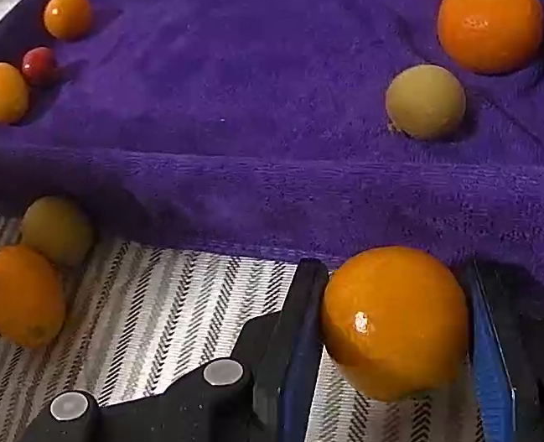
Measured from the camera, the closer of the spot at (183, 18) and the spot at (442, 382) is the spot at (442, 382).
The range from the camera to the spot at (107, 355) is 6.3 inches.
The front-to-back separation from the spot at (419, 303) back to the spot at (193, 301) is 2.6 inches.
The spot at (531, 49) sits 6.1 inches from the camera.
The distance between the camera and the spot at (533, 338) comes out to 3.3 inches.
